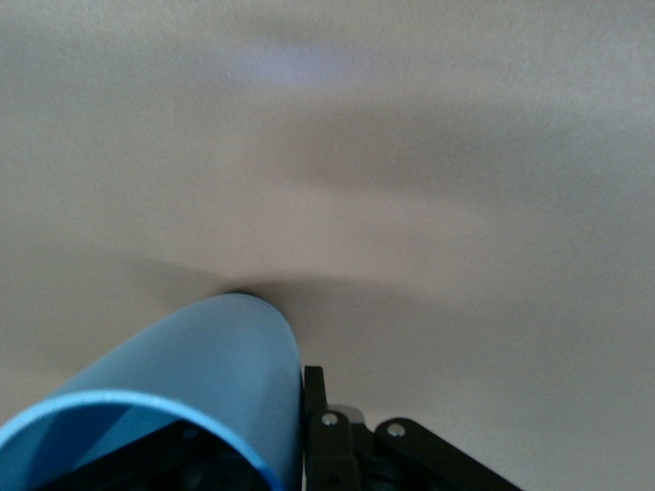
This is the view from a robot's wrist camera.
### Let me know the depth of the cup @ x=195, y=377.
About 3.9 inches from the camera.

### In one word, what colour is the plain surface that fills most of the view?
Grey

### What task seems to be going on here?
A black gripper seems to be holding a light blue cup by its wall to pick it up or put it down.

### What distance is the surface at x=316, y=193 from the camera at?
Depth: 6.5 inches.

### The surface at x=483, y=324 is further than the surface at x=92, y=79 by how much?
1.6 inches farther.

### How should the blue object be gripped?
Pinch its wall gently, one finger inside.

